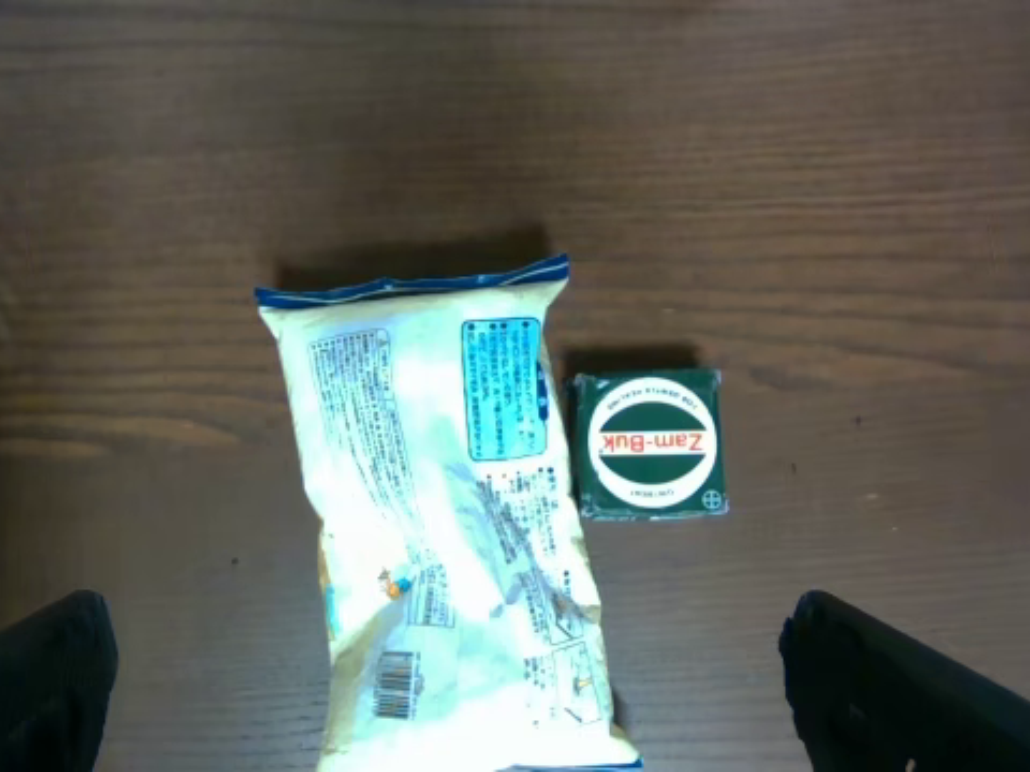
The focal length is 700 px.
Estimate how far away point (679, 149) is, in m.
0.337
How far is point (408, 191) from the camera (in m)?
0.335
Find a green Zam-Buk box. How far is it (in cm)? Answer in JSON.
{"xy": [649, 436], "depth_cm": 29.8}
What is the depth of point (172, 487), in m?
0.320
